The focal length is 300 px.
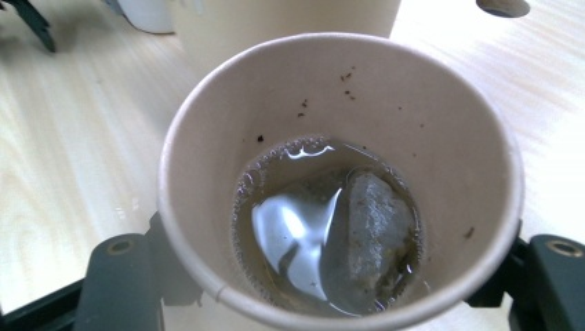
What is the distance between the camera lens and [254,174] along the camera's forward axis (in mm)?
133

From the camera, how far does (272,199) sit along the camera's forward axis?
0.13m

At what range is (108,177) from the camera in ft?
0.65

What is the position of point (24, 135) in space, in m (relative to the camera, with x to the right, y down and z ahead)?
(-0.199, -0.023, 0.221)

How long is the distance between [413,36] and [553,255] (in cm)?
26.2

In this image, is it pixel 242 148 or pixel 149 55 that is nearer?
pixel 242 148

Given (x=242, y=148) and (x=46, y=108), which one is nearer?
(x=242, y=148)

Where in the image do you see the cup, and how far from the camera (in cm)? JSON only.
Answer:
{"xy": [276, 104], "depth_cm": 11.7}

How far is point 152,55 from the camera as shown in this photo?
0.27 meters

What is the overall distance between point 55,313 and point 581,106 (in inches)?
12.47

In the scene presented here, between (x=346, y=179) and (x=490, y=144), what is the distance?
67 millimetres

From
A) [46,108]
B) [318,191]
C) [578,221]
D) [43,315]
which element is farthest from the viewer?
[46,108]

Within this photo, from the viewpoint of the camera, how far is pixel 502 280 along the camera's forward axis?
7.0 cm

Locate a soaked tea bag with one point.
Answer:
[375,228]

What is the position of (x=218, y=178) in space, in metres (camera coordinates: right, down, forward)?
(-0.025, 0.004, 0.102)

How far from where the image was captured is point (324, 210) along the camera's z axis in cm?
13.0

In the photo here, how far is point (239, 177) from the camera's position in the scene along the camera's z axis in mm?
123

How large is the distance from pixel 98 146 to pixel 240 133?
156 mm

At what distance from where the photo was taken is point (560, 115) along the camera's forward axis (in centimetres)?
21.7
